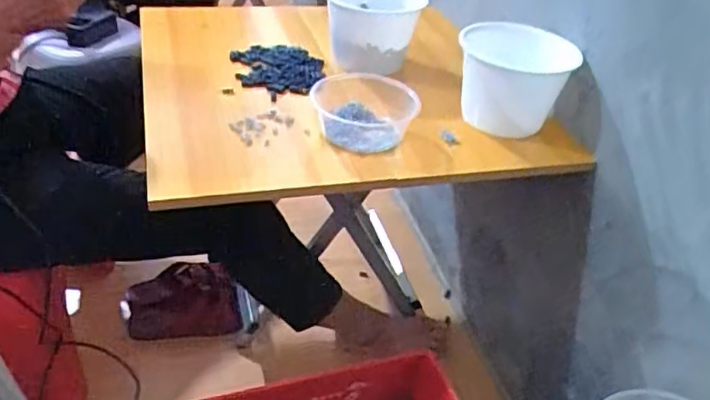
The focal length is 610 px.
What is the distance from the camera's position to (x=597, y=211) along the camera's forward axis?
34.74 inches

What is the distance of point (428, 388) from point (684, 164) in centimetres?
49.0

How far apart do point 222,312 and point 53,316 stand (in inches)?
13.13

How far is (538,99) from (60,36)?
3.943ft

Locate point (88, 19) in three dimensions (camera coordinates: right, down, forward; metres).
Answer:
(-0.638, -0.432, 1.458)

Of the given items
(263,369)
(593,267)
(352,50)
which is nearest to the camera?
(593,267)

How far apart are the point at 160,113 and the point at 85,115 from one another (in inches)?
5.42

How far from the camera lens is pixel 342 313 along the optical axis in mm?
1124

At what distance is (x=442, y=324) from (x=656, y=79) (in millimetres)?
681

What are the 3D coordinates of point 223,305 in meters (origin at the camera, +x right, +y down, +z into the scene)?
(-0.264, 0.213, 1.225)

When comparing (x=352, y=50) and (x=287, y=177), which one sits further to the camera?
(x=352, y=50)

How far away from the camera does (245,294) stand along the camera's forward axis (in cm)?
111.3

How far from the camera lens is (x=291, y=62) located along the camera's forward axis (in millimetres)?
1053

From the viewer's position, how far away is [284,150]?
86.6cm

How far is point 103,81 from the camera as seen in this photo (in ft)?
3.762

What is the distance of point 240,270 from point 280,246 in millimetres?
89

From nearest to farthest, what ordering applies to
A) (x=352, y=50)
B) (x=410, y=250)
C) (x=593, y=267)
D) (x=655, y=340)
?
1. (x=655, y=340)
2. (x=593, y=267)
3. (x=352, y=50)
4. (x=410, y=250)

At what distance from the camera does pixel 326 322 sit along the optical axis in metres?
1.126

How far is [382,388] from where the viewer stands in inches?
36.77

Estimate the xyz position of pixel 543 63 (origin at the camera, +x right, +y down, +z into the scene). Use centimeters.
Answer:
(27.7, -20.0, 89.3)

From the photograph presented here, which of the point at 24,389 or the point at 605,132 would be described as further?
the point at 24,389

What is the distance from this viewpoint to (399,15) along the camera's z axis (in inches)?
36.76

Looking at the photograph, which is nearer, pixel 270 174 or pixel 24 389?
pixel 270 174
